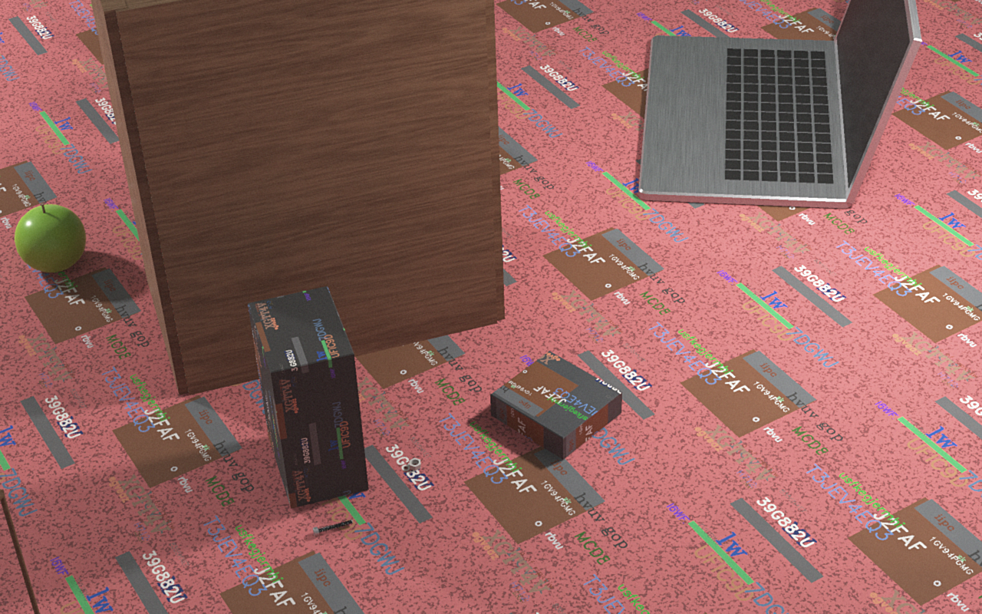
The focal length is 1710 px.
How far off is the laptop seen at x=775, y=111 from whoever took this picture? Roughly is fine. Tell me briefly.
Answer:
Depth: 1.9 m.
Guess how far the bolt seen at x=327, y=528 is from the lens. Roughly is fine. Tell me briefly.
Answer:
Its depth is about 1.4 m.
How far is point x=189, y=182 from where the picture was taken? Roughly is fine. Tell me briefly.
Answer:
About 1.4 m from the camera.
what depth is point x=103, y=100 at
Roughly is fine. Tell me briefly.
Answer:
Close to 2.0 m.
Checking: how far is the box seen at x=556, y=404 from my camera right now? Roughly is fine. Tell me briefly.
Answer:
About 1.5 m from the camera.
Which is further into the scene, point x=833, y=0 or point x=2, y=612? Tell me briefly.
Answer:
It's point x=833, y=0.
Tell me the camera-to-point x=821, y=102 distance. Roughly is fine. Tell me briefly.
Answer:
It's about 1.9 m away.
